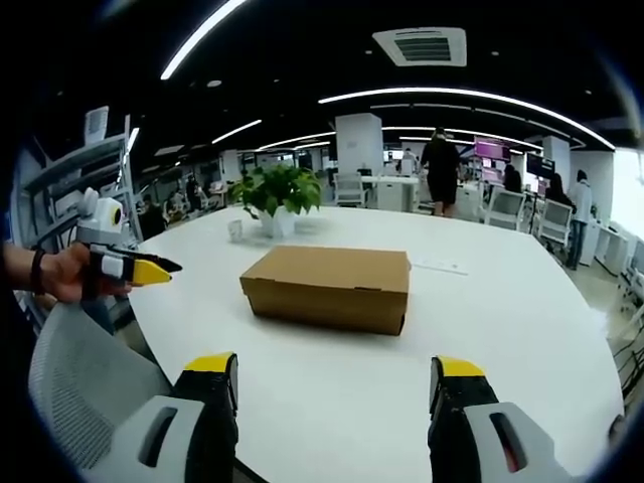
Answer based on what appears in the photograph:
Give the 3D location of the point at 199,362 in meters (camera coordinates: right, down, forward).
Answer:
(-0.063, 0.050, 0.078)

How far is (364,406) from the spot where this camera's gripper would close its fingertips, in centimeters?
16.6

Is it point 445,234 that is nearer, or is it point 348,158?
point 445,234

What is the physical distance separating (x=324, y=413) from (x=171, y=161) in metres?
6.803

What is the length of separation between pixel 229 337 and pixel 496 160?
12.384ft

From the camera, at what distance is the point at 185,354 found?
0.969ft

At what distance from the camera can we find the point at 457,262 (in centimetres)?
55.2

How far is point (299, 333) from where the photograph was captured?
0.357 meters

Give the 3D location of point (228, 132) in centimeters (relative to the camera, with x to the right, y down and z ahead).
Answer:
(-282.2, -345.7, 460.0)

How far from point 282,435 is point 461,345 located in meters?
0.302

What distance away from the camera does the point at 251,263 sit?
641 mm

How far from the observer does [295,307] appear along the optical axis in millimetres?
366

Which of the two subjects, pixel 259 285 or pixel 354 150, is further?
pixel 354 150

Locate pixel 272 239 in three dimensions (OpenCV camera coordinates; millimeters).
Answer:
(-240, -72, 833)

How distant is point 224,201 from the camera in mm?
4533

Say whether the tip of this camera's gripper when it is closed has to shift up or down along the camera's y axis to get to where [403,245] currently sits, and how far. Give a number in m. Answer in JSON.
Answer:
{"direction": "up", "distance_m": 0.099}

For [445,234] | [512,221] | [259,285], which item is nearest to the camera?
[259,285]

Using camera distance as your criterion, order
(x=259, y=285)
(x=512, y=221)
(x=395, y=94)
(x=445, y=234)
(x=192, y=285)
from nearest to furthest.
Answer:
(x=259, y=285) → (x=192, y=285) → (x=445, y=234) → (x=512, y=221) → (x=395, y=94)

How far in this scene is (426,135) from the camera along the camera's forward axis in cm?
512.7

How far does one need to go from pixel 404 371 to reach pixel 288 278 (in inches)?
9.44

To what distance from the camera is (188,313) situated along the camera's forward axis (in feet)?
1.344

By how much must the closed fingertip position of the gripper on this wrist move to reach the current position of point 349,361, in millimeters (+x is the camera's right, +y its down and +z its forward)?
(16, 102, 166)

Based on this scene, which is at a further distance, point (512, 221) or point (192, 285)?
point (512, 221)

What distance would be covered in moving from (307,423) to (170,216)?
582.0cm

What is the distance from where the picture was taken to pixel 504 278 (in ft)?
1.453

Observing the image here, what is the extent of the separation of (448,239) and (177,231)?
1.614 meters

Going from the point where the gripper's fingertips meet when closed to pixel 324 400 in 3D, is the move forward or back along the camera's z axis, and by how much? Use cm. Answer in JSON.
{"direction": "forward", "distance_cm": 10.6}
